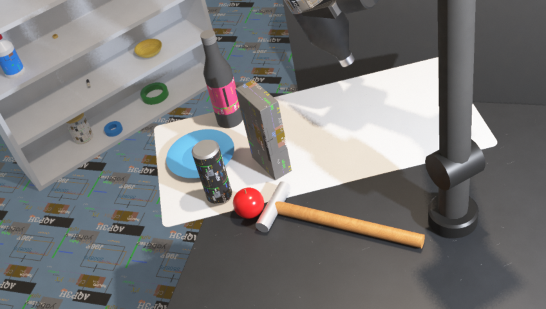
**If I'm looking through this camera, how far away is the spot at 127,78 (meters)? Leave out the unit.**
2.44

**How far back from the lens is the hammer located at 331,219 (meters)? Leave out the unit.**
1.26

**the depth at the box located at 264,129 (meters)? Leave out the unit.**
1.29

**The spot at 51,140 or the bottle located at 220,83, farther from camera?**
spot at 51,140

